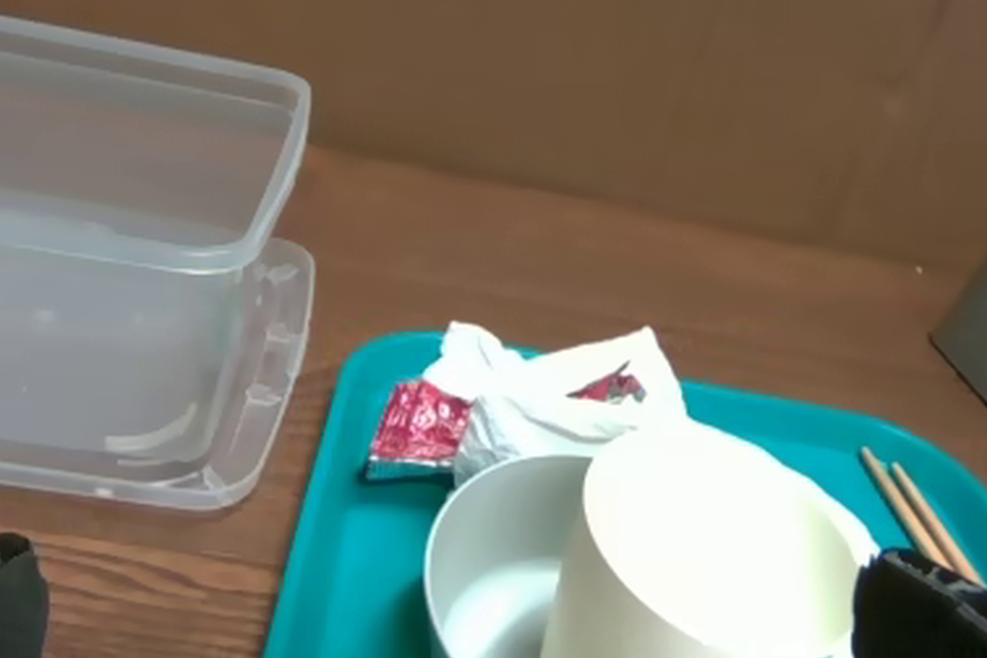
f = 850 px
Q1. Would you need to slide right to line up with the wrapper near (419, 424)? Yes or no?
A1. No

Q2. Distance and direction, both horizontal and vertical, from the gripper's aim to the cup near (701, 591)?
A2. Right 59 mm, down 83 mm

Q3. How far to the left or right of where the gripper is pointing is the bowl near (505, 620)?
A3. Right 17 mm

Q4. The bowl near (505, 620): how far above or below the gripper axis, as the wrist camera sees it?
A4. Down 155 mm

Q5. how much further does the gripper need to advance to be level with the wrapper near (419, 424)
A5. Approx. 200 mm

Q6. How far forward must the end effector still travel before its fingertips come level with the cup near (701, 591)?
A6. Approx. 78 mm

Q7. How far forward must the end effector still travel before its fingertips come level with the bowl near (505, 620)?
A7. Approx. 135 mm

